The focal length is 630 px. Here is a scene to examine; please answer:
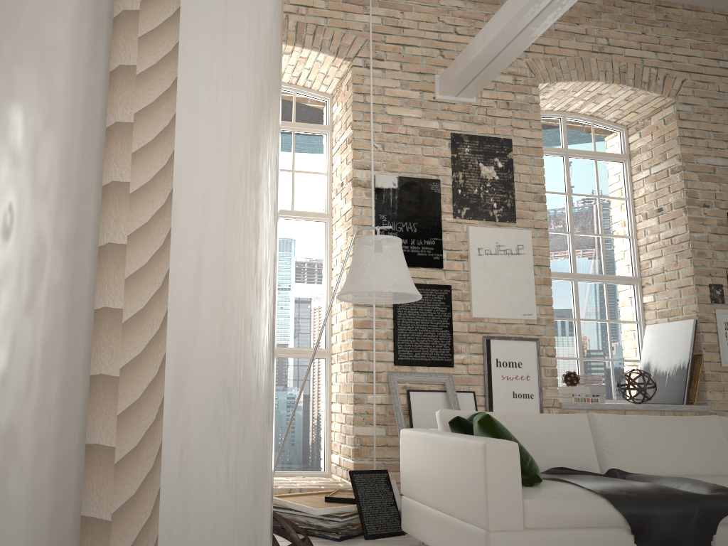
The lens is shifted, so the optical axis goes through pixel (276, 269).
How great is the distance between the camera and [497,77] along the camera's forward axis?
18.9 ft

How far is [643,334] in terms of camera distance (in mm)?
6289

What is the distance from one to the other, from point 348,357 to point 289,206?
1.58 m

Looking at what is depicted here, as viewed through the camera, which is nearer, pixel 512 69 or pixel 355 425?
pixel 355 425

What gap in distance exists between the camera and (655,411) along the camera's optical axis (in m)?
5.43

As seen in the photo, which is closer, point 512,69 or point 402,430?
point 402,430

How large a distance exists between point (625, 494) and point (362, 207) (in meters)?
2.95

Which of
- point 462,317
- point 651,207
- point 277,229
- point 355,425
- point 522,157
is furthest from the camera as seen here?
point 651,207

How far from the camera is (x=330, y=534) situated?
12.7ft

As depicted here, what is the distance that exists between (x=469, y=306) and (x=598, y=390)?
1538 mm

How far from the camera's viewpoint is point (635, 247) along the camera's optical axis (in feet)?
21.2

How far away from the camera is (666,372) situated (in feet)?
19.0

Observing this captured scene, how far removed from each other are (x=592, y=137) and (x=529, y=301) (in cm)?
241

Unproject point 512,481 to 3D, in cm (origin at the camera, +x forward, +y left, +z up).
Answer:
(289, -108, -97)

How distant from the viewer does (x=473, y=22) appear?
19.2 feet

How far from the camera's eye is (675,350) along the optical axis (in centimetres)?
578

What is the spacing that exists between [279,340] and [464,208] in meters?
1.98

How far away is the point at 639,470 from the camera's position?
3.80 metres

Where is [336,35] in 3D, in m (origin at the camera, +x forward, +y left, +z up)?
(5.55, -0.52, 2.05)

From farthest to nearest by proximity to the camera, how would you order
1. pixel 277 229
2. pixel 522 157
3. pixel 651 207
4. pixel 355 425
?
pixel 651 207 → pixel 522 157 → pixel 355 425 → pixel 277 229

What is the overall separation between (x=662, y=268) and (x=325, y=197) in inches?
131

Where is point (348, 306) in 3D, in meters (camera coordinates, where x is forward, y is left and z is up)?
(5.23, -0.60, -0.30)
